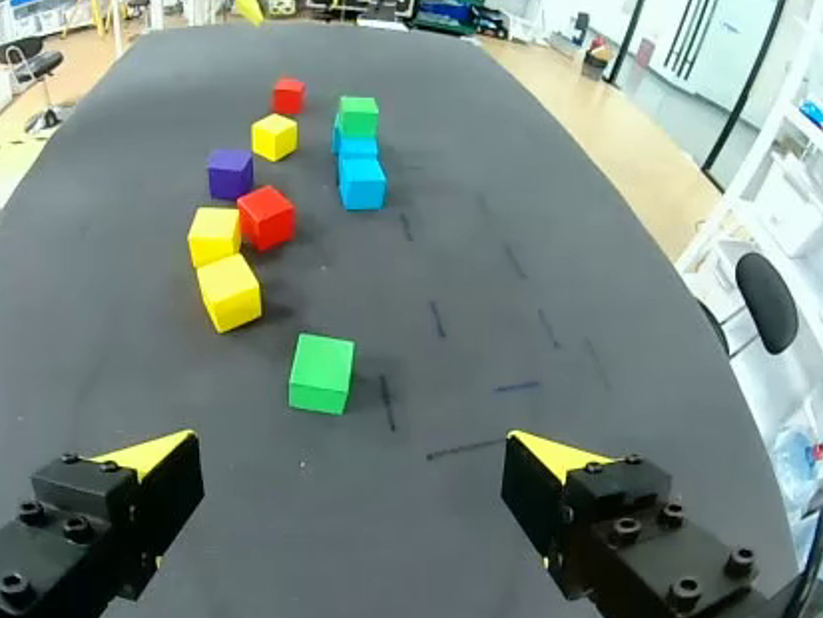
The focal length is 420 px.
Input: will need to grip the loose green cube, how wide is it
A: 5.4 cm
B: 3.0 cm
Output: B
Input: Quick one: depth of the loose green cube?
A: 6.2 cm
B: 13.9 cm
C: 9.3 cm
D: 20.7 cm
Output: D
